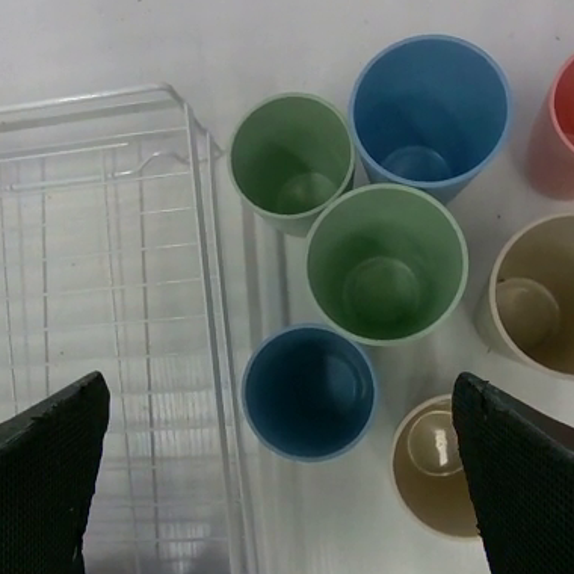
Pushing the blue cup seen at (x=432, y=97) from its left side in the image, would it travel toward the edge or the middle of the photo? the edge
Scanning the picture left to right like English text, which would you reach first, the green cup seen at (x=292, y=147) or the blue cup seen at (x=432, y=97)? the green cup
